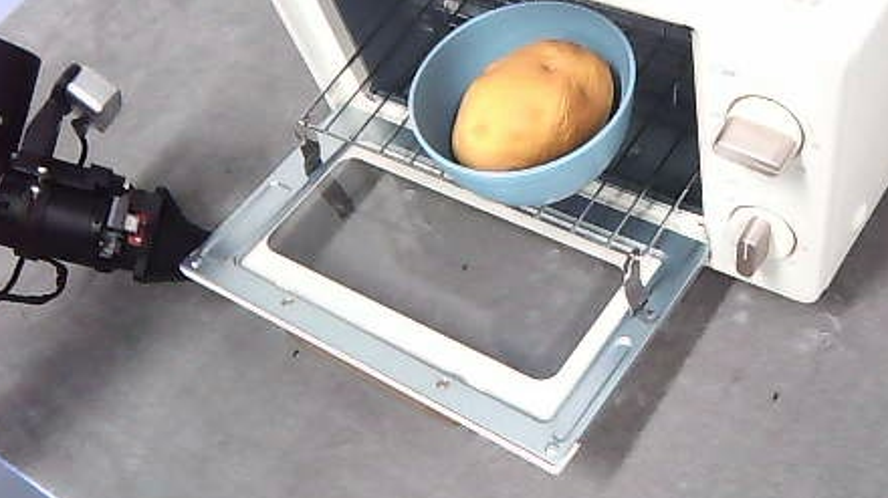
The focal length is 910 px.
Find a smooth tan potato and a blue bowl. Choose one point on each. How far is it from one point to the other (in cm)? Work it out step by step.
Smooth tan potato: pixel (545, 95), depth ≈ 45.8 cm
Blue bowl: pixel (459, 59), depth ≈ 50.0 cm
Difference across the image ≈ 5.8 cm
Depth difference = 50.0 − 45.8 = 4.2 cm
Total distance = √(difference across the image² + depth difference²) = √(5.8² + 4.2²) = 7.2 cm
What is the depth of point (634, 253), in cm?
52.7
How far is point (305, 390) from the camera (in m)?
0.57
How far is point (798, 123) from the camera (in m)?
0.39
